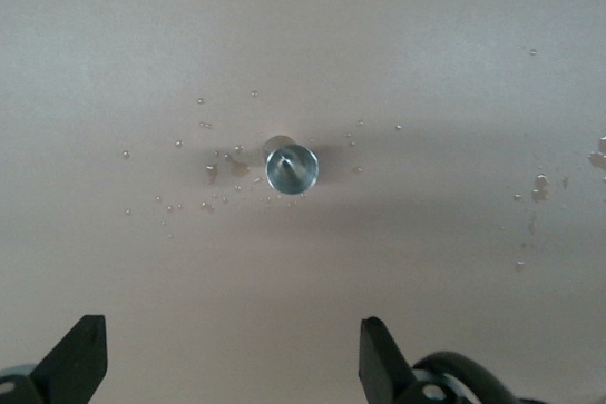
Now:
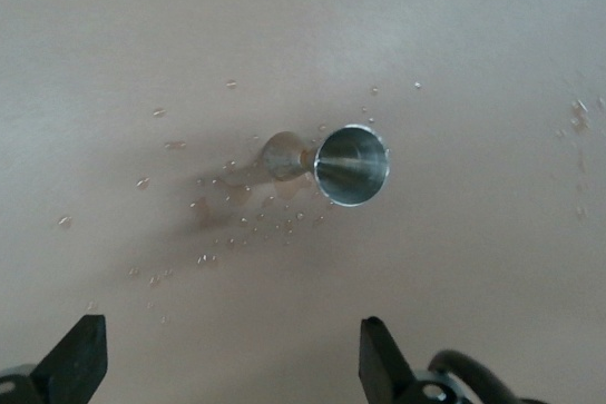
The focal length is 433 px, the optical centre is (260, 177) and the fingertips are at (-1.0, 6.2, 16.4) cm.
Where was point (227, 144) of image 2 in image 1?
[242, 133]
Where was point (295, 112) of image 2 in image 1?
[295, 124]
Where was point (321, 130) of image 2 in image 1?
[310, 141]
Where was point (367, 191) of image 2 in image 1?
[300, 190]
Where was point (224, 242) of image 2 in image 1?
[222, 198]
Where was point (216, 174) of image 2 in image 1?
[229, 151]
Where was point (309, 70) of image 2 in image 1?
[313, 97]
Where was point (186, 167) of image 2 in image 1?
[210, 141]
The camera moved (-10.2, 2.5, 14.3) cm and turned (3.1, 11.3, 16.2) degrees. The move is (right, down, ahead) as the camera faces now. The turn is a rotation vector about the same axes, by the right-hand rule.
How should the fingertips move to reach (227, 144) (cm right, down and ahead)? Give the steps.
In image 1: (242, 133)
Lens distortion: small
Without the rotation = (242, 133) rotated by (-3.1, -11.3, -16.2) degrees = (147, 175)
Shift in x = 147 − 227 = -80 px
Pixels from centre = 147 − 260 = -113 px
Depth = (focal length × move right − pixels from centre × move ahead) / shift = (433 × (-10.2) − (-113) × 14.3) / (-80) = (-4416.6 − (-1615.9)) / (-80) = -2800.7 / (-80) = 35.0 cm
Right of the camera = (x − centre x) × depth / focal length = (227 − 260) × 35.0 / 433 = -2.7 cm
Down from the camera = (y − centre y) × depth / focal length = (144 − 177) × 35.0 / 433 = -2.7 cm
From the fingertips = (right, down, depth) − fingertips = (-2.7, -2.7, 35.0) − (-1.0, 6.2, 16.4) = (-1.7, -8.9, 18.6) cm
Would closing now pinch that exact spot? no
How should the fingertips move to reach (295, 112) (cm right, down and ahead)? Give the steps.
In image 1: (295, 124)
Lens distortion: small
Without the rotation = (295, 124) rotated by (-3.1, -11.3, -16.2) degrees = (197, 152)
Shift in x = 197 − 295 = -98 px
Pixels from centre = 197 − 260 = -63 px
Depth = (focal length × move right − pixels from centre × move ahead) / shift = (433 × (-10.2) − (-63) × 14.3) / (-98) = (-4416.6 − (-900.9)) / (-98) = -3515.7 / (-98) = 35.9 cm
Right of the camera = (x − centre x) × depth / focal length = (295 − 260) × 35.9 / 433 = 2.9 cm
Down from the camera = (y − centre y) × depth / focal length = (112 − 177) × 35.9 / 433 = -5.4 cm
From the fingertips = (right, down, depth) − fingertips = (2.9, -5.4, 35.9) − (-1.0, 6.2, 16.4) = (3.9, -11.6, 19.5) cm
Would closing now pinch that exact spot? no
